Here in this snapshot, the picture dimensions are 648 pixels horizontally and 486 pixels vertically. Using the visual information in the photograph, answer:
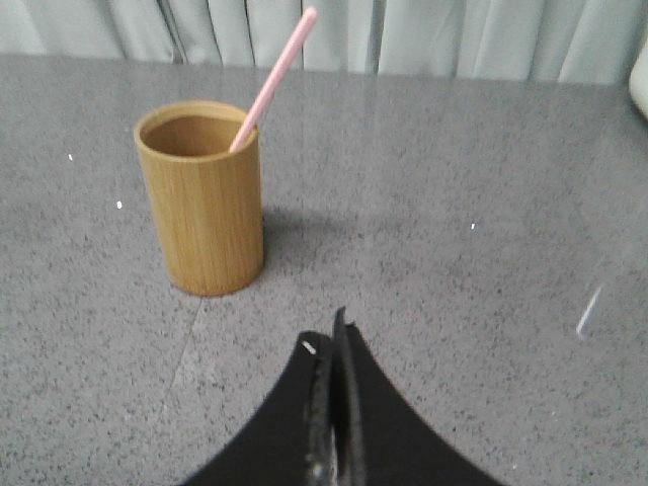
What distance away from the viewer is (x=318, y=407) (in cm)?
8.2

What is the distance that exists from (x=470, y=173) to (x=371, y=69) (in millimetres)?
273

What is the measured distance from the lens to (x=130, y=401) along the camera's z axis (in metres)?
0.33

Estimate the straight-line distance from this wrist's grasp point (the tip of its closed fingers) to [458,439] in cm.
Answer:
23.7

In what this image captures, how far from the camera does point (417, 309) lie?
394mm

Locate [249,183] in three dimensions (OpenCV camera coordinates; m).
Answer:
(-0.050, -0.033, 0.350)

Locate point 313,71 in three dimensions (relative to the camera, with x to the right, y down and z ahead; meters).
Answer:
(-0.011, -0.233, 0.729)

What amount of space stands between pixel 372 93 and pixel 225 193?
1.318 feet

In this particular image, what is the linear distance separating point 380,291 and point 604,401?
0.17 metres

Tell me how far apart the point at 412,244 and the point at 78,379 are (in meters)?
0.28

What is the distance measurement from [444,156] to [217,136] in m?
0.28

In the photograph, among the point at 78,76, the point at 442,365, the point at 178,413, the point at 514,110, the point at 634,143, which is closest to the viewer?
the point at 178,413

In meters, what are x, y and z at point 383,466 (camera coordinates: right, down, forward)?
(0.008, 0.030, 0.064)

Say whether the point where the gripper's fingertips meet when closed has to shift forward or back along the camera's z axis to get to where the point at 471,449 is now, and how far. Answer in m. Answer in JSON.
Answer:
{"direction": "forward", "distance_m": 0.195}

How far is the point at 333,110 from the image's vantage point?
641mm

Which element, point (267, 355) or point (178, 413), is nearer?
point (178, 413)

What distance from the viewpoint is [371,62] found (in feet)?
2.37

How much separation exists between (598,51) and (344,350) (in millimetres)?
741

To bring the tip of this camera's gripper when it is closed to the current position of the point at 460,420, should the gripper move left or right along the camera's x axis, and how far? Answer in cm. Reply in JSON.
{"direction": "right", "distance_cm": 8.7}

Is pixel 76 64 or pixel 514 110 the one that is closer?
pixel 514 110

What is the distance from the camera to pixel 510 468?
0.30 meters

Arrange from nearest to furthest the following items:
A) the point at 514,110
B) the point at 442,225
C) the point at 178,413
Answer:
the point at 178,413, the point at 442,225, the point at 514,110

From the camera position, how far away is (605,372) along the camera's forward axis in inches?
13.99

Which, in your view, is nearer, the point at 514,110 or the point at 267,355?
the point at 267,355

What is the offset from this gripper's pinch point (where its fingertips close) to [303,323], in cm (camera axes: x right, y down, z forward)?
(-1.6, 3.8, 26.4)

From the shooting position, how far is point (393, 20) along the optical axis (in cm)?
67.8

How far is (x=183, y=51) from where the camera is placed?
0.73 metres
